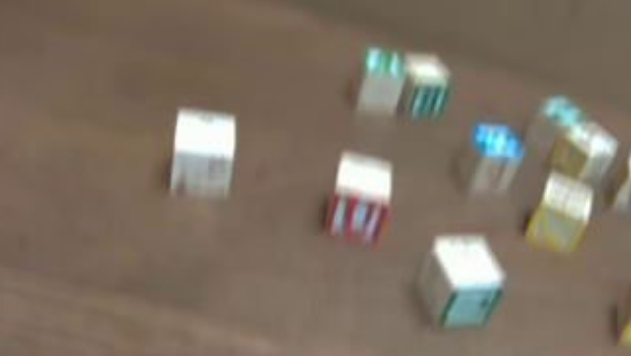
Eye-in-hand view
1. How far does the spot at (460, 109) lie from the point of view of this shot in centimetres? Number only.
50.3
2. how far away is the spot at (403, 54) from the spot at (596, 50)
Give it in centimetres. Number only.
18.2
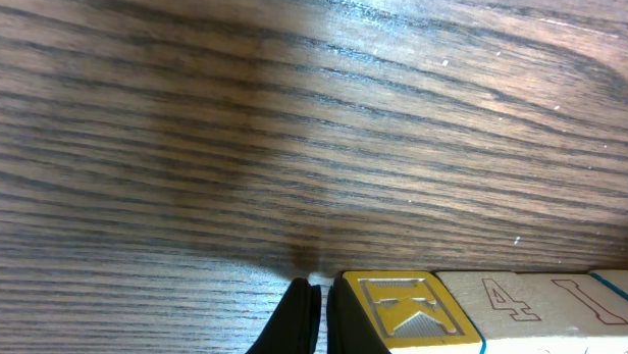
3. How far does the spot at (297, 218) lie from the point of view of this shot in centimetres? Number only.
9.5
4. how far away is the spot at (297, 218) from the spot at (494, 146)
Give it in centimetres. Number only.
6.1
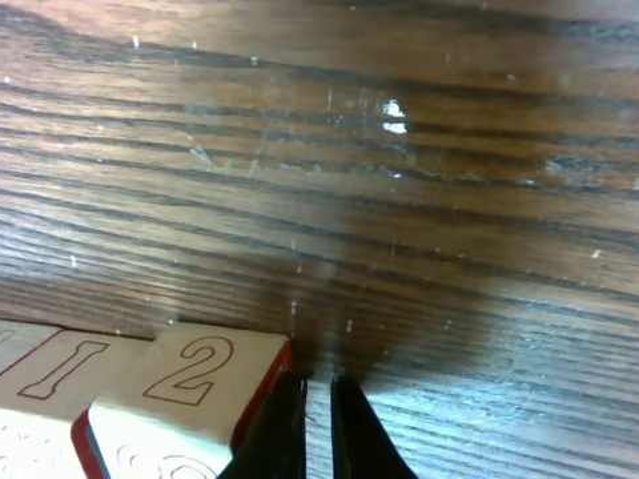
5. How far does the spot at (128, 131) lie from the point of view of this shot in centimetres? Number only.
9.0
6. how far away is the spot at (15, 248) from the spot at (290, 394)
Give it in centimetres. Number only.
8.5
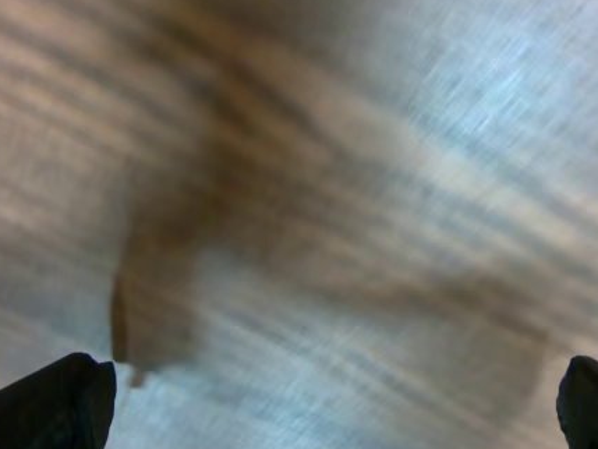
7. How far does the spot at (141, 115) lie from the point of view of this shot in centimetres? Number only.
9.3
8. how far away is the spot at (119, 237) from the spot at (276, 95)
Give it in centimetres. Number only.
4.6
